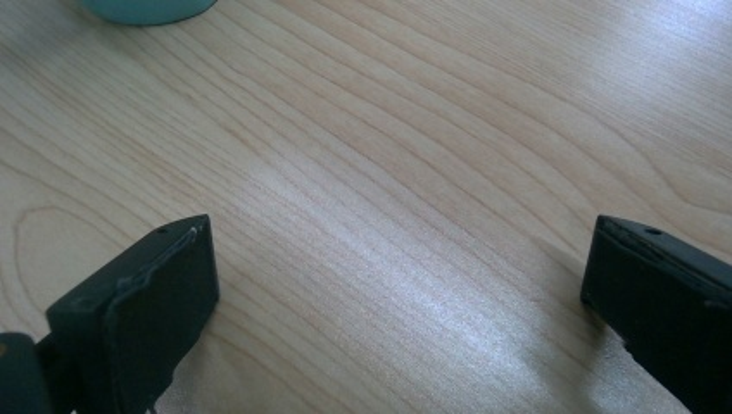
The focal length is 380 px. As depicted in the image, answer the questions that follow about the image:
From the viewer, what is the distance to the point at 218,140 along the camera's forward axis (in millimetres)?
119

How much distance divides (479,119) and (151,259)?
0.101 m

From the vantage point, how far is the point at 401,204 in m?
0.109

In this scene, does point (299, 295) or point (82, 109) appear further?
point (82, 109)

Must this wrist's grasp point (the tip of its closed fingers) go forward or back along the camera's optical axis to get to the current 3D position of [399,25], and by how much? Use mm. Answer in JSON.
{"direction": "forward", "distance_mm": 30}

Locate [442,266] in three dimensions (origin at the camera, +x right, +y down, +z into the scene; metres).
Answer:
(0.021, 0.016, 0.101)

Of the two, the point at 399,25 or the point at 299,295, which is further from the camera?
the point at 399,25

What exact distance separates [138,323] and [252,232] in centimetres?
4.7

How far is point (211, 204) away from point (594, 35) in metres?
0.149

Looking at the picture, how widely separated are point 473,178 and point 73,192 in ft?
0.394

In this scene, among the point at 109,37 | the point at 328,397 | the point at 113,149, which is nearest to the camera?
the point at 328,397

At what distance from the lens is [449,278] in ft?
0.325

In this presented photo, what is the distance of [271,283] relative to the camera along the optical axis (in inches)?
3.89

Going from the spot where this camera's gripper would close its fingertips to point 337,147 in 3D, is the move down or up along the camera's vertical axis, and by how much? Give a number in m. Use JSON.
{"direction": "up", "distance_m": 0.025}

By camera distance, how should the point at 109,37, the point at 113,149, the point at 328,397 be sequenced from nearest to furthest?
the point at 328,397, the point at 113,149, the point at 109,37

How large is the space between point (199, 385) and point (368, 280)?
47mm

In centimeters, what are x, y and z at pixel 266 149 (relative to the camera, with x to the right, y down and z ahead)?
(-3.1, -1.8, 11.8)

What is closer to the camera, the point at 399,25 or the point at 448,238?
the point at 448,238

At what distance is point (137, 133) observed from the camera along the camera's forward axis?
12.1 cm

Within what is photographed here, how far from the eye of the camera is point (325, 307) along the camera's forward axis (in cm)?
9.6

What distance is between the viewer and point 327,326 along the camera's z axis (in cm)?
9.4

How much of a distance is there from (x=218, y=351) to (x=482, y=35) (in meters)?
0.137

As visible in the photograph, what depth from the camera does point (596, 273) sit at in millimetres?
79

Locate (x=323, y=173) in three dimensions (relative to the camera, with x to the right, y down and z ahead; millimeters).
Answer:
(-13, -10, 114)

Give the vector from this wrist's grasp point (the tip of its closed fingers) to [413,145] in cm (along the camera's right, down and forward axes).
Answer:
(0.6, -2.6, 0.6)

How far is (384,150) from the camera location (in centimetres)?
11.7

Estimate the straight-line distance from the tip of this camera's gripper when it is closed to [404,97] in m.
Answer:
0.046
